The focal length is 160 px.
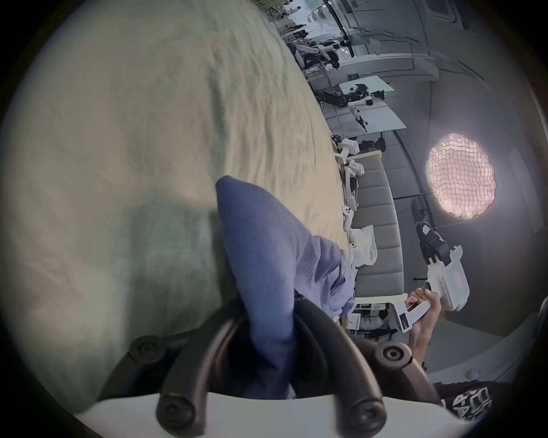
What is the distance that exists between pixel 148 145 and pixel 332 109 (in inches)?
166.34

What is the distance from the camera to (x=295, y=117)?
286mm

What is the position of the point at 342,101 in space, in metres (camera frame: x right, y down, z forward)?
(1.114, -1.932, 2.020)

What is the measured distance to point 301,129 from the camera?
31.4 centimetres

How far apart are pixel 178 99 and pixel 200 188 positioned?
0.063 metres

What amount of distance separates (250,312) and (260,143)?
0.493 ft

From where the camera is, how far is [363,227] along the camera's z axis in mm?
1012

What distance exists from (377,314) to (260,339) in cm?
410.0

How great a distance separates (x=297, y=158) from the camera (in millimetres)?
252

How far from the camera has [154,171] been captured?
65mm

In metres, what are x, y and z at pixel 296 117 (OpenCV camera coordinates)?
(0.045, -0.215, 0.294)

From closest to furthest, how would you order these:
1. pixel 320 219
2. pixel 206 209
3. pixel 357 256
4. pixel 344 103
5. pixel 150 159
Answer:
1. pixel 150 159
2. pixel 206 209
3. pixel 320 219
4. pixel 357 256
5. pixel 344 103

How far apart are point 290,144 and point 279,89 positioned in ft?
0.403

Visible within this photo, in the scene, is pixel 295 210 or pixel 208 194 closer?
pixel 208 194

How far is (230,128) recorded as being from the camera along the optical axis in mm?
116

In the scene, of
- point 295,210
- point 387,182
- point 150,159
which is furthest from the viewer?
point 387,182

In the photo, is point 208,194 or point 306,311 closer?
point 306,311

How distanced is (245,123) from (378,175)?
130.6 cm

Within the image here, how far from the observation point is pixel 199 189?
9.1 centimetres

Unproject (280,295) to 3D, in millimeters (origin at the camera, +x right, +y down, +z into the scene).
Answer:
(3, 36, 71)

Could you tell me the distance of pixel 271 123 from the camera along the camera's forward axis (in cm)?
18.6

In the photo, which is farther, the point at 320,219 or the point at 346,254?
the point at 346,254

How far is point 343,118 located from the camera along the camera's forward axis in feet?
9.147
